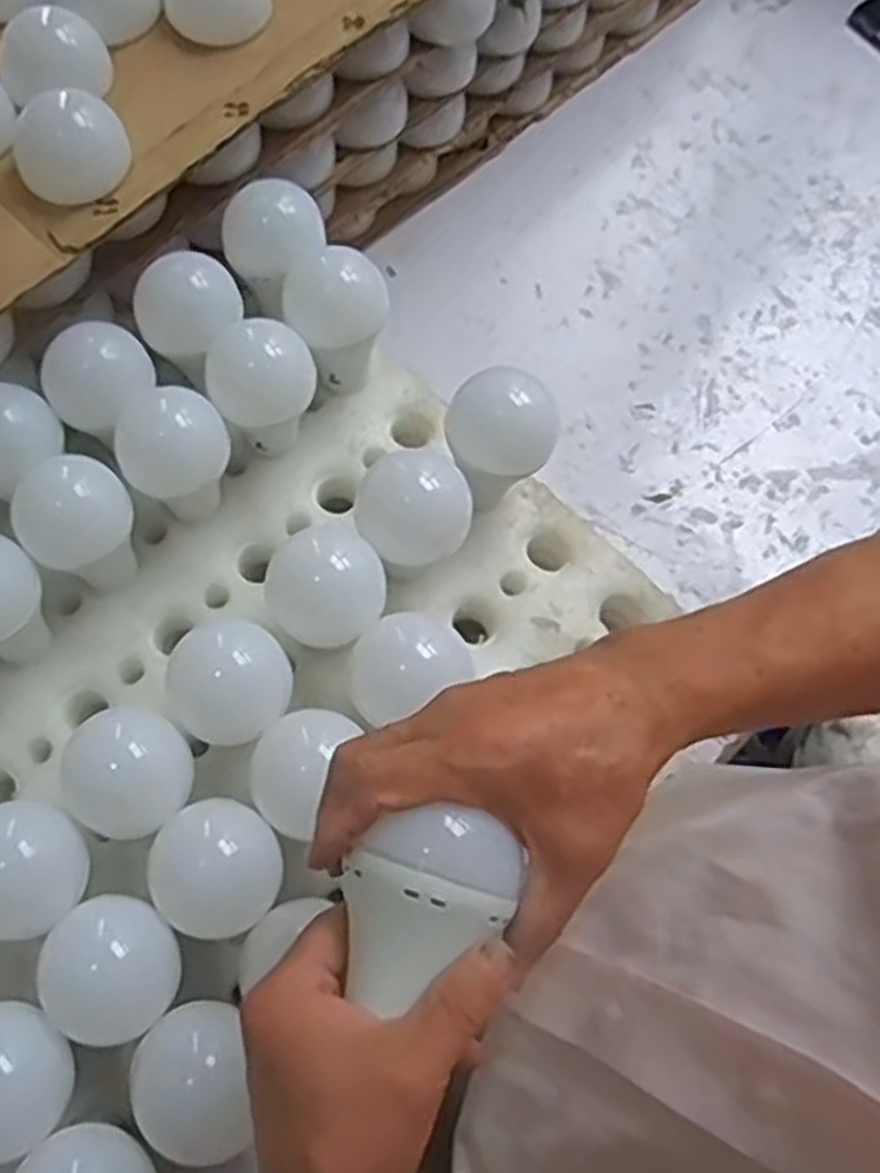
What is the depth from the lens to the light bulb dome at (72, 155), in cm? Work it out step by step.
Opposite edges: (12, 148), (132, 148)
True span parallel to the image plane ~ 7.0 cm
Span in pixels = 132 - 12 = 120 px
Focal length ~ 930 px
Depth = focal length * true span / span in pixels = 930 * 7.0 / 120 = 54.2 cm
